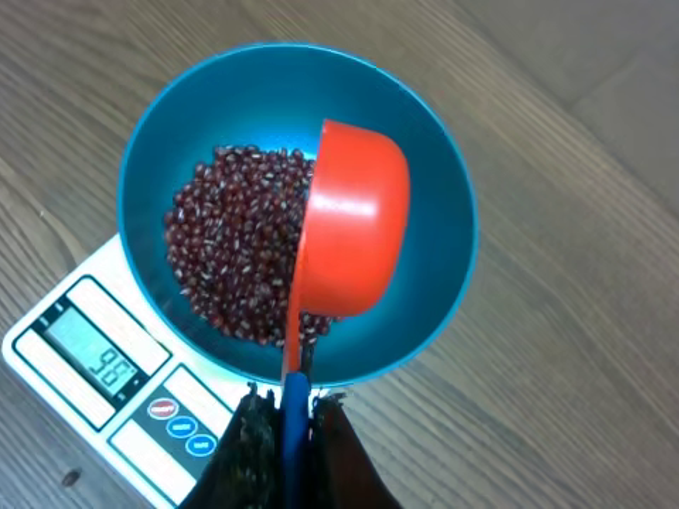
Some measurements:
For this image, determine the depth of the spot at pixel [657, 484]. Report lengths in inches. Roughly 13.4 inches.
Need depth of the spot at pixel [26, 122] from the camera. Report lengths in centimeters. Roughly 28.1 centimeters.
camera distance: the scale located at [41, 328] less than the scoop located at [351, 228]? No.
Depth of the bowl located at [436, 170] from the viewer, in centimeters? Roughly 24.8 centimeters.
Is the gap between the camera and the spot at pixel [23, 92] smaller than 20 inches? Yes.
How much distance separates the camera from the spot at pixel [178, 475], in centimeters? Roughly 23.9 centimeters.
